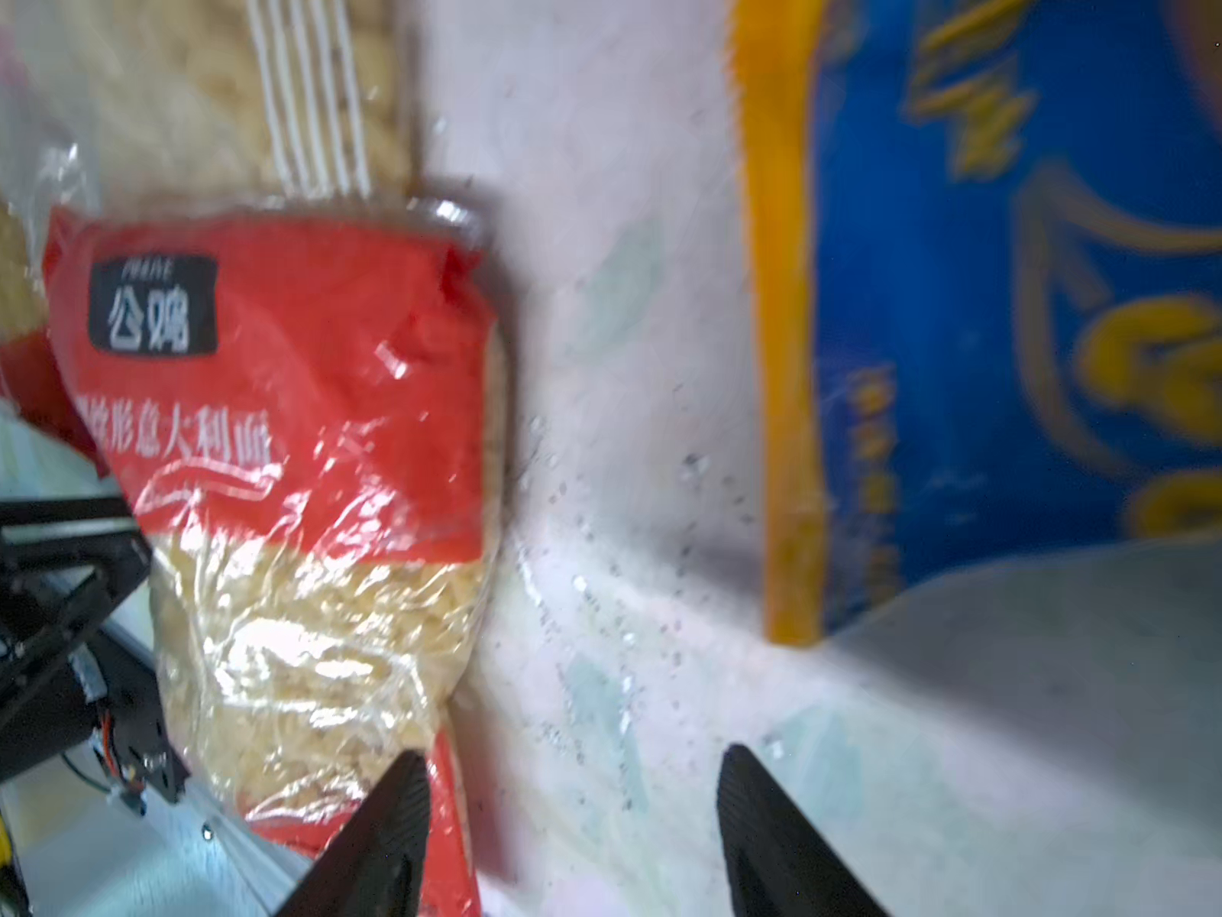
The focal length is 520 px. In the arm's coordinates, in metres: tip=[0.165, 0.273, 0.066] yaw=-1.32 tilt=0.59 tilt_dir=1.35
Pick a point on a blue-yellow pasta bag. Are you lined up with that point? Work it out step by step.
Blue-yellow pasta bag: at (1019, 166)
Going straight down, the gripper lands at: (662, 639)
Error right in the image ≈ 0.060 m
Error up in the image ≈ 0.099 m
Image right, in the arm's axes = (cos(yaw), sin(yaw)) = (cos(-1.32), sin(-1.32)) = (0.248, -0.969)
Image up, in the arm's axes = (-sin(yaw), cos(yaw)) = (0.969, 0.248)
Move = error right * image right + error up * image up = 0.060 * (0.248, -0.969) + 0.099 * (0.969, 0.248) = (0.111, -0.034) m
Target = tip + move = (0.165, 0.273) + (0.111, -0.034) = (0.276, 0.239) m
Distance to move = sqrt(0.111^2 + (-0.034)^2) = 0.116 m
Lined up (within 0.02 m)? 0.116 >= 0.02, so no
